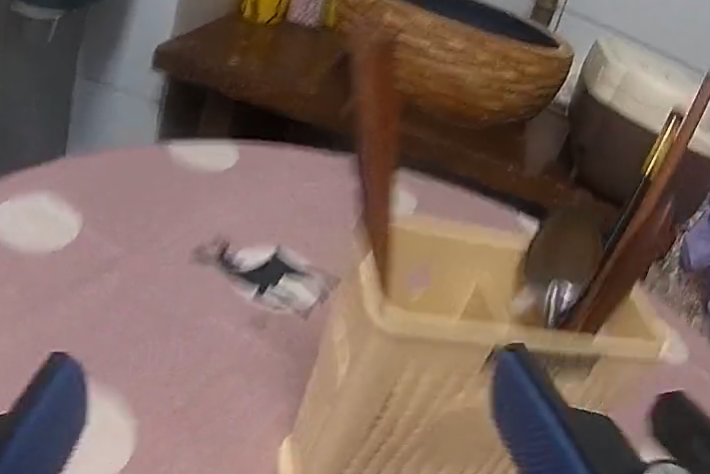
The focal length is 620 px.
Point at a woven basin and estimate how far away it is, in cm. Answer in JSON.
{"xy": [474, 62], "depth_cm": 76.7}
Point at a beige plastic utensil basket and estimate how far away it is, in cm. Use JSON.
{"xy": [396, 452], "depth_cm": 24.7}
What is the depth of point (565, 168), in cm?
82.3
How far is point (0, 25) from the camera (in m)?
0.724
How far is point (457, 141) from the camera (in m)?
0.799
